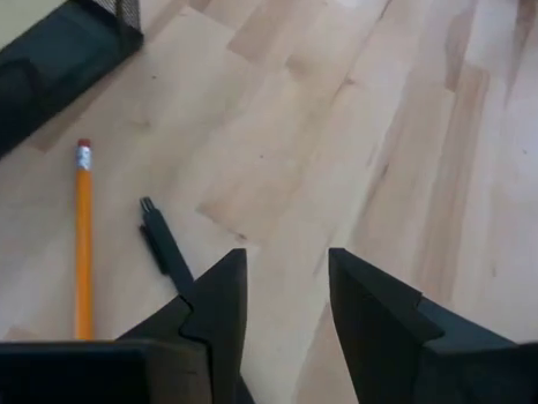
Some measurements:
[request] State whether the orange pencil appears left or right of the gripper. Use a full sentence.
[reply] Relative to the gripper, the orange pencil is on the left.
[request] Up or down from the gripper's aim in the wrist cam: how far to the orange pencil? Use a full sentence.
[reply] Relative to where the jaws point in the wrist view, the orange pencil is 2.3in down.
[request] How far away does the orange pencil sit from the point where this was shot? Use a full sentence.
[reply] The camera depth at the orange pencil is 7.1in.
